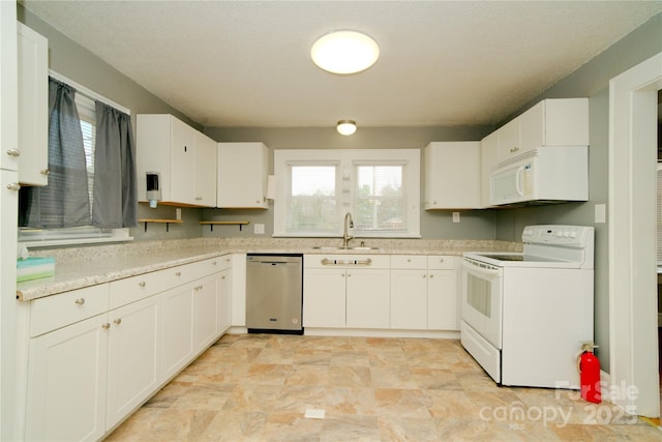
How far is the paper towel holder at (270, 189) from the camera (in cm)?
378.7
